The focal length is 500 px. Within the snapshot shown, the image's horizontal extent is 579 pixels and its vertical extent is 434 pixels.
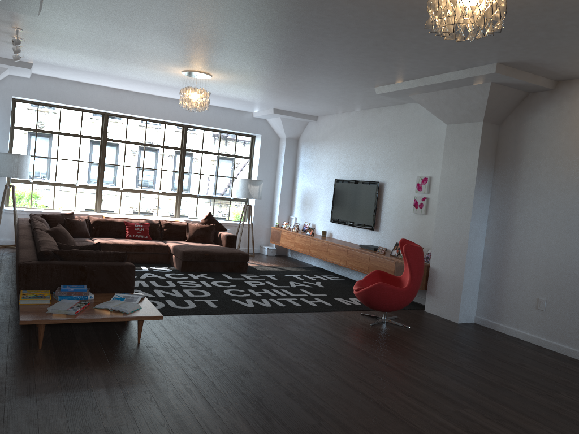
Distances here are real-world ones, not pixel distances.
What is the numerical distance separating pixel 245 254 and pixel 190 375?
4549 mm

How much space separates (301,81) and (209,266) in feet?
10.6

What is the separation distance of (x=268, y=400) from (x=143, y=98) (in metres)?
7.51

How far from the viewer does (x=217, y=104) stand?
10.0m

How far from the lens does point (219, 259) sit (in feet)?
26.5

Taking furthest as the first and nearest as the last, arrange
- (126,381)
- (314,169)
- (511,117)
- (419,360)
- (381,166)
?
1. (314,169)
2. (381,166)
3. (511,117)
4. (419,360)
5. (126,381)

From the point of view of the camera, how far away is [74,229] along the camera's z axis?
793 cm

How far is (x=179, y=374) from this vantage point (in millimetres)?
3783

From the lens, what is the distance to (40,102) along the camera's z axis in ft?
29.6

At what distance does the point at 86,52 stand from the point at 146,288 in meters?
3.21

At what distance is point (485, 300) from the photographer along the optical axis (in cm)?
635

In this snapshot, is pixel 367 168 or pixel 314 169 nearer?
pixel 367 168

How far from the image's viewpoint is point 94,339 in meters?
4.35

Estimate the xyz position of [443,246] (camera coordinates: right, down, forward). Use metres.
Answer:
(2.03, 0.39, 6.64)

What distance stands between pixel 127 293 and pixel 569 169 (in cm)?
489

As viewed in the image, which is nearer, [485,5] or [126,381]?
[485,5]

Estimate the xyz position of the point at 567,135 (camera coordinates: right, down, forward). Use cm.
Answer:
(307, -90, 554)

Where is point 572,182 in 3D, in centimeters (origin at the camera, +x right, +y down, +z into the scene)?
(308, -37, 545)

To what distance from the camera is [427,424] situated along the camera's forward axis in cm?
336

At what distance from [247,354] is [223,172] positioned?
22.5 ft

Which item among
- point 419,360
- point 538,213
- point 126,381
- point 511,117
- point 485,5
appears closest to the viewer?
point 485,5

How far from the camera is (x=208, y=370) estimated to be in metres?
3.92

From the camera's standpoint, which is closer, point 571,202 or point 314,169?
point 571,202
